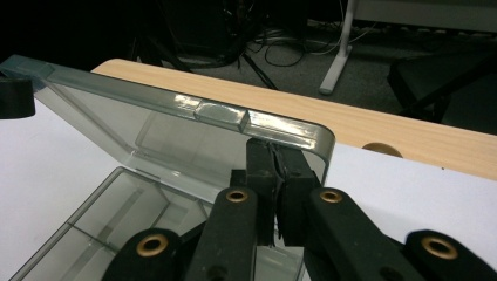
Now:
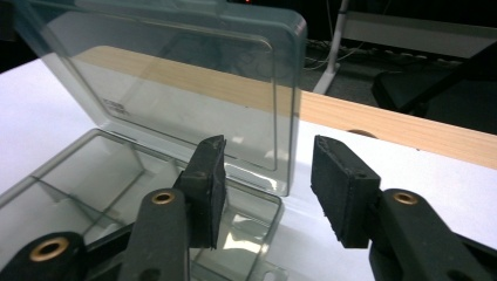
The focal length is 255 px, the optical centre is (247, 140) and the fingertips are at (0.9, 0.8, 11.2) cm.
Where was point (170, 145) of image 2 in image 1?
[194, 185]
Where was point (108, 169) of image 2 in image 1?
[137, 213]
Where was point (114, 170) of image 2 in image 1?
[143, 212]
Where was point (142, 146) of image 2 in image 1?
[167, 186]
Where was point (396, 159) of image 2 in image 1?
[419, 181]
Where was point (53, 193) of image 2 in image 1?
[87, 241]
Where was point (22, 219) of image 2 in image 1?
[62, 270]
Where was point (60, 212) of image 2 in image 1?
[96, 262]
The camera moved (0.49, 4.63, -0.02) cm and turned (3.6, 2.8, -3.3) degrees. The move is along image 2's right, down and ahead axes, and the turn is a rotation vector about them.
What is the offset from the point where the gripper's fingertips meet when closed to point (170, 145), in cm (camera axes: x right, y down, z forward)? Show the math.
Same point in image 1: (194, 185)
Lens distortion: small
Corrected for the turn = (194, 185) rotated by (-3.6, -2.8, 3.3) degrees = (177, 199)
Disparity in y = 199 − 145 = 54 px
Pixels from centre = 199 − 140 = 59 px
Depth = (focal length × move down − pixels from centre × move ahead) ÷ disparity = (255 × 4.63 − 59 × (-0.02)) ÷ 54 = (1180.65 − (-1.18)) ÷ 54 = 1181.83 ÷ 54 = 21.9 cm
Right of the camera = (x − centre x) × depth ÷ focal length = (170 − 247) × 21.9 ÷ 255 = -6.6 cm
Down from the camera = (y − centre y) × depth ÷ focal length = (145 − 140) × 21.9 ÷ 255 = 0.4 cm
From the fingertips = (right, down, depth) − fingertips = (-6.6, 0.4, 21.9) − (0.9, 0.8, 11.2) = (-7.5, -0.4, 10.7) cm
Between the fingers? no
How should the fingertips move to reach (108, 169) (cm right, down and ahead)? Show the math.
Same point in image 1: (137, 213)
Lens distortion: small
Corrected for the turn = (137, 213) rotated by (-3.6, -2.8, 3.3) degrees = (115, 225)
Disparity in y = 225 − 169 = 56 px
Pixels from centre = 225 − 140 = 85 px
Depth = (focal length × move down − pixels from centre × move ahead) ÷ disparity = (255 × 4.63 − 85 × (-0.02)) ÷ 56 = (1180.65 − (-1.7)) ÷ 56 = 1182.35 ÷ 56 = 21.1 cm
Right of the camera = (x − centre x) × depth ÷ focal length = (108 − 247) × 21.1 ÷ 255 = -11.5 cm
Down from the camera = (y − centre y) × depth ÷ focal length = (169 − 140) × 21.1 ÷ 255 = 2.4 cm
From the fingertips = (right, down, depth) − fingertips = (-11.5, 2.4, 21.1) − (0.9, 0.8, 11.2) = (-12.4, 1.6, 9.9) cm
Between the fingers? no
